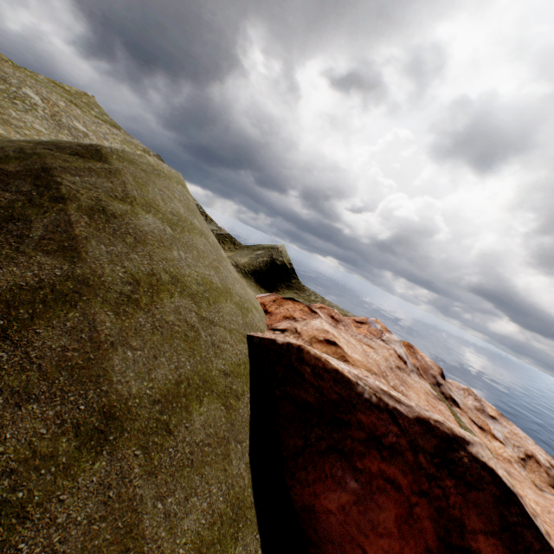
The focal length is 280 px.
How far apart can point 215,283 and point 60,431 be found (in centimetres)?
731

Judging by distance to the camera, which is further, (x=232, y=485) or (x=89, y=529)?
(x=232, y=485)

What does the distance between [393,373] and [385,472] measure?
8490mm

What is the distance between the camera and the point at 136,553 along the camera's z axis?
5.99 m

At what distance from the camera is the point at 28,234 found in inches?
306

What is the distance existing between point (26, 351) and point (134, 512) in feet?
14.5

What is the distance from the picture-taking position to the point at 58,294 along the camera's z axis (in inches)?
286

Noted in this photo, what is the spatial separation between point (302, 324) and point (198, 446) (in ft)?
28.0

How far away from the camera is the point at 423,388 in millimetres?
20234

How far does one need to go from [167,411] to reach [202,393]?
4.32ft

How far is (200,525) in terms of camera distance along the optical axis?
7.23 metres

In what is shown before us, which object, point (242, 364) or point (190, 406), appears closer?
point (190, 406)

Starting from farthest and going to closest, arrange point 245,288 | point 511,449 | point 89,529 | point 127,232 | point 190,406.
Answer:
point 511,449 > point 245,288 > point 127,232 > point 190,406 > point 89,529

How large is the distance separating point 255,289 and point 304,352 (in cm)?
1723

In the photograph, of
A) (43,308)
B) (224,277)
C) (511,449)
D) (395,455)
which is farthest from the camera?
(511,449)

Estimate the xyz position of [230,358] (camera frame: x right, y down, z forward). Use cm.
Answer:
(-180, 317, 1075)

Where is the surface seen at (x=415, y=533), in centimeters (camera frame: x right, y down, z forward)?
(476, 885, 955)

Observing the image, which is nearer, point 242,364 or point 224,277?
point 242,364

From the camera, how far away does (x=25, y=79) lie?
3142 cm

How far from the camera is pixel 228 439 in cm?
902

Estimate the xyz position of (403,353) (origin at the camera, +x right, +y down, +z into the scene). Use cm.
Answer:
(992, 599, 2167)

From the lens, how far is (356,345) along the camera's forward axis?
17375 millimetres

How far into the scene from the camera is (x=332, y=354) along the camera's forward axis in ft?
43.3
